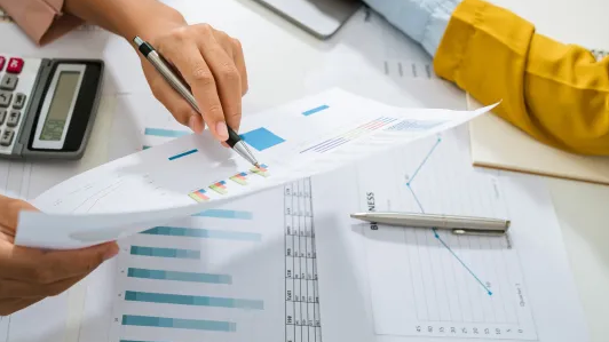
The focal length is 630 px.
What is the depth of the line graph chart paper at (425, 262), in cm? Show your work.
Edges: (437, 135), (500, 340)
Actual span ≈ 20.4 cm
Span in the image = √((500 − 437)² + (340 − 135)²) = 214 px
Depth = focal length × actual span ÷ span in the image = 630 × 20.4 ÷ 214 = 60.1 cm
